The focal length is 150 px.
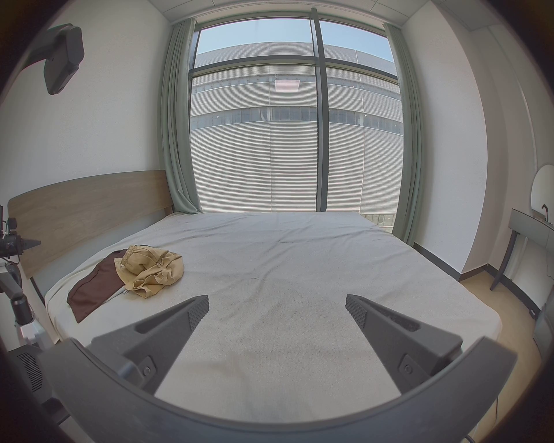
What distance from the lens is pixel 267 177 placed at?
1.507 meters

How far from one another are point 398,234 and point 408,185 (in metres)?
0.569

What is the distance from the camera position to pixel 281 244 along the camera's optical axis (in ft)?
2.610

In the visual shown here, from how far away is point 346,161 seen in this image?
1358 millimetres

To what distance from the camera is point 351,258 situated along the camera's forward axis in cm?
63.0

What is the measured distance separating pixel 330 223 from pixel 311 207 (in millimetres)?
555

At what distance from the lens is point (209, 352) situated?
25.6cm

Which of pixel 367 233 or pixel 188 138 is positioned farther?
pixel 188 138

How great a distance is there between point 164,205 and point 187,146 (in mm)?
635

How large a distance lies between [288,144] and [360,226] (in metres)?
1.038

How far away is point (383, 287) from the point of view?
431 millimetres

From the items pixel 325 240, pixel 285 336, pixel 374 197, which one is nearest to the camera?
pixel 285 336

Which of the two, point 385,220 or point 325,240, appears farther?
point 385,220

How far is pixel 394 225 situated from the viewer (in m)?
1.437

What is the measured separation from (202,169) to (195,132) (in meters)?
0.417

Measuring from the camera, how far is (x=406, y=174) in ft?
4.006

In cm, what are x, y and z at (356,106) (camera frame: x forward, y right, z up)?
(119.4, 83.3, 120.1)

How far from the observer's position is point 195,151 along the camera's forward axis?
1.386m

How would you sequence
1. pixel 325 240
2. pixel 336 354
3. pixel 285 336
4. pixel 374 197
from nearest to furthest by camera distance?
pixel 336 354
pixel 285 336
pixel 325 240
pixel 374 197

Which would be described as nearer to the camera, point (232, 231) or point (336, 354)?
point (336, 354)

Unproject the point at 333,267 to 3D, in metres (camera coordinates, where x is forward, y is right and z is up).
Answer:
(0.578, 0.236, -0.186)

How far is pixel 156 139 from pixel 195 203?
2.711ft

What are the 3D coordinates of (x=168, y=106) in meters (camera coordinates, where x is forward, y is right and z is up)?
(1.053, -1.087, 1.154)
